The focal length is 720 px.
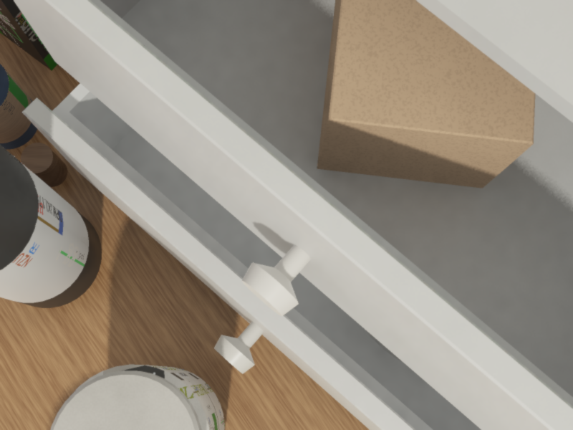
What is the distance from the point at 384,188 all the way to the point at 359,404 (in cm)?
11.8

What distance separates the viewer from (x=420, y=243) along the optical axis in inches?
15.29

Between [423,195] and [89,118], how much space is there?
0.223 m

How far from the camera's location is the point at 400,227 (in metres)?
0.390

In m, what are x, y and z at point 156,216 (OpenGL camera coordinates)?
(-0.073, -0.001, -0.403)

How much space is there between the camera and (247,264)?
518mm

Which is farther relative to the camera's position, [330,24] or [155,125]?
[330,24]

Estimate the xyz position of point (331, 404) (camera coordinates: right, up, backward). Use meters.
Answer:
(0.032, -0.135, -0.510)

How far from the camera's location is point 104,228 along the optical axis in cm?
53.3

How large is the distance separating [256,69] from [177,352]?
220 millimetres

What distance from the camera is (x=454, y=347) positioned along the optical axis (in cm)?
26.0

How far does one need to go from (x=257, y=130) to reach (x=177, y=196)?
0.146 meters

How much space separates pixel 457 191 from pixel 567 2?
137mm

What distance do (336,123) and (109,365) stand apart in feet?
0.929

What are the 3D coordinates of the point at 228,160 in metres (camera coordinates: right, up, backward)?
(-0.023, 0.021, -0.280)

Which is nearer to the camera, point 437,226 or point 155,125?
point 155,125

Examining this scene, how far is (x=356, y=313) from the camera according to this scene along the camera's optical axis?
357 mm

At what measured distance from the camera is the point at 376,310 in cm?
31.1

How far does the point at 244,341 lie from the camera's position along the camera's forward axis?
443 millimetres

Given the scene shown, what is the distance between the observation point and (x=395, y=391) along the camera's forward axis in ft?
1.643
